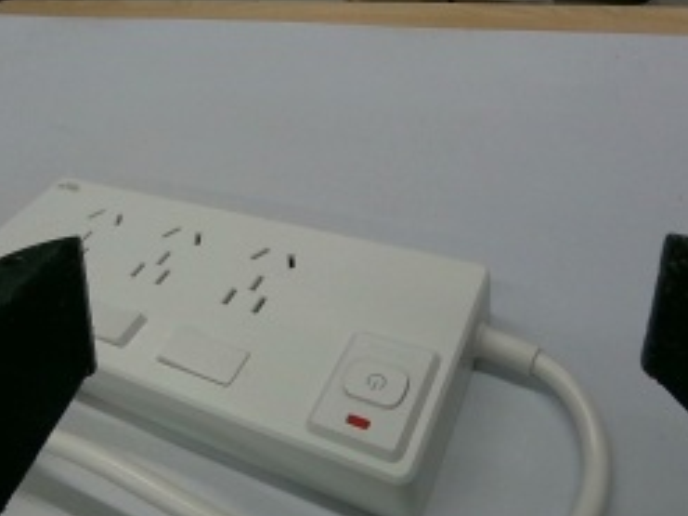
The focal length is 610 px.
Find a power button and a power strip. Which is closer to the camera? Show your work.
Power button: at (374, 377), depth ≈ 17.9 cm
Power strip: at (282, 333), depth ≈ 20.1 cm
Depths: 17.9 < 20.1
Closer to the camera: power button
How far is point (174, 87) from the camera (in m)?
0.415
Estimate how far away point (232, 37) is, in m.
0.470
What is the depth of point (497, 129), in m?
0.318
